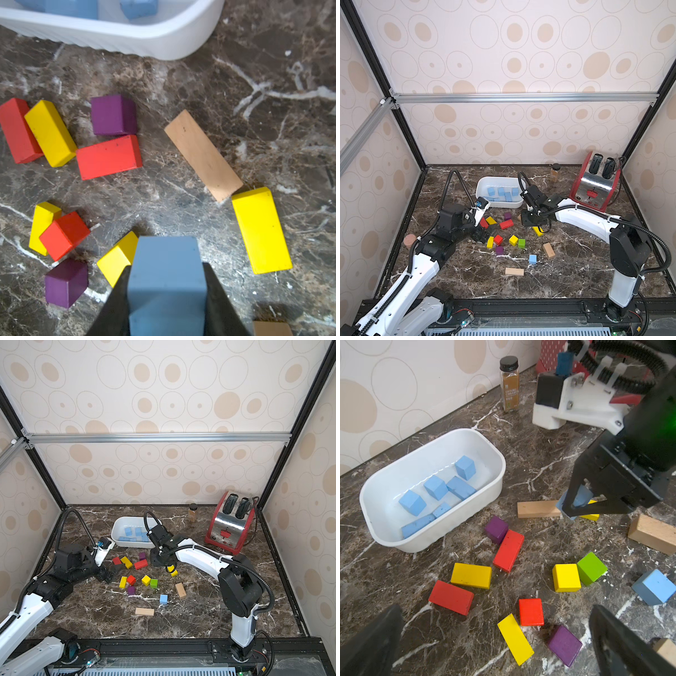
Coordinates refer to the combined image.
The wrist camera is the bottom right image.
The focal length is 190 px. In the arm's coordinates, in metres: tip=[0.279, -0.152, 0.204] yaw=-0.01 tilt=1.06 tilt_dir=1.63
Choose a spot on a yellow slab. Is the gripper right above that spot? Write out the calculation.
Yellow slab: at (516, 639)
Spot straight below the gripper: (512, 629)
Offset right in the image ≈ 0.004 m
Offset up in the image ≈ -0.010 m
Image right, in the arm's axes = (cos(yaw), sin(yaw)) = (cos(-0.01), sin(-0.01)) = (1.000, -0.010)
Image up, in the arm's axes = (-sin(yaw), cos(yaw)) = (0.010, 1.000)
Move = offset right · image right + offset up · image up = 0.004 · (1.000, -0.010) + (-0.010) · (0.010, 1.000) = (0.004, -0.010) m
New position = tip + move = (0.279, -0.152) + (0.004, -0.010) = (0.283, -0.162) m
Distance to move = √(0.004² + (-0.010)²) = 0.011 m
Lined up (within 0.02 m)? 0.011 < 0.02, so yes
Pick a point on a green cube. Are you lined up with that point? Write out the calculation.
Green cube: at (591, 568)
Spot straight below the gripper: (512, 629)
Offset right in the image ≈ 0.114 m
Offset up in the image ≈ 0.067 m
Image right, in the arm's axes = (cos(yaw), sin(yaw)) = (cos(-0.01), sin(-0.01)) = (1.000, -0.010)
Image up, in the arm's axes = (-sin(yaw), cos(yaw)) = (0.010, 1.000)
Move = offset right · image right + offset up · image up = 0.114 · (1.000, -0.010) + 0.067 · (0.010, 1.000) = (0.115, 0.066) m
New position = tip + move = (0.279, -0.152) + (0.115, 0.066) = (0.394, -0.086) m
Distance to move = √(0.115² + 0.066²) = 0.133 m
Lined up (within 0.02 m)? 0.133 ≥ 0.02, so no
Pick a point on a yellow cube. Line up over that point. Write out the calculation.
Yellow cube: at (566, 577)
Spot straight below the gripper: (512, 629)
Offset right in the image ≈ 0.077 m
Offset up in the image ≈ 0.057 m
Image right, in the arm's axes = (cos(yaw), sin(yaw)) = (cos(-0.01), sin(-0.01)) = (1.000, -0.010)
Image up, in the arm's axes = (-sin(yaw), cos(yaw)) = (0.010, 1.000)
Move = offset right · image right + offset up · image up = 0.077 · (1.000, -0.010) + 0.057 · (0.010, 1.000) = (0.078, 0.056) m
New position = tip + move = (0.279, -0.152) + (0.078, 0.056) = (0.357, -0.096) m
Distance to move = √(0.078² + 0.056²) = 0.096 m
Lined up before moving (within 0.02 m)? 0.096 ≥ 0.02, so no
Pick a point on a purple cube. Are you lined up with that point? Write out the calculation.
Purple cube: at (496, 529)
Spot straight below the gripper: (512, 629)
Offset right in the image ≈ -0.019 m
Offset up in the image ≈ 0.132 m
Image right, in the arm's axes = (cos(yaw), sin(yaw)) = (cos(-0.01), sin(-0.01)) = (1.000, -0.010)
Image up, in the arm's axes = (-sin(yaw), cos(yaw)) = (0.010, 1.000)
Move = offset right · image right + offset up · image up = -0.019 · (1.000, -0.010) + 0.132 · (0.010, 1.000) = (-0.018, 0.132) m
New position = tip + move = (0.279, -0.152) + (-0.018, 0.132) = (0.261, -0.020) m
Distance to move = √((-0.018)² + 0.132²) = 0.133 m
Lined up (within 0.02 m)? 0.133 ≥ 0.02, so no
